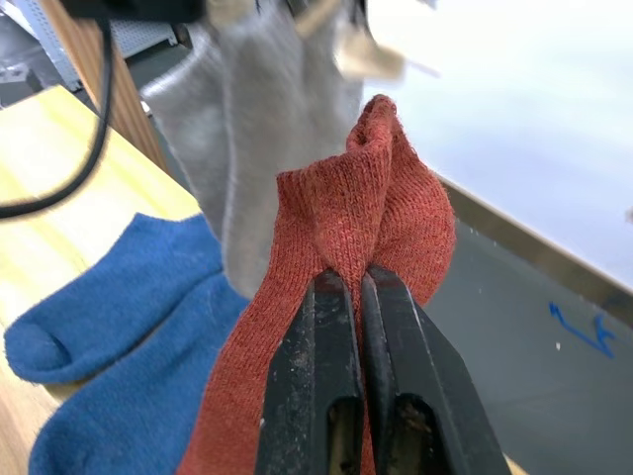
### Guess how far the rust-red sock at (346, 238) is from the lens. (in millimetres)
I'd say 98 millimetres.

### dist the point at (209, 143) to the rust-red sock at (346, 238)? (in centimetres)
Roughly 11.1 centimetres in a straight line.

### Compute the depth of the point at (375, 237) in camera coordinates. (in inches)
4.1 inches, roughly.

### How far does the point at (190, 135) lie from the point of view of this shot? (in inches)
Roughly 7.0 inches.

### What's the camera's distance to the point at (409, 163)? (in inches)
That's 4.6 inches.

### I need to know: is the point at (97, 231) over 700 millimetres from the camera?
No

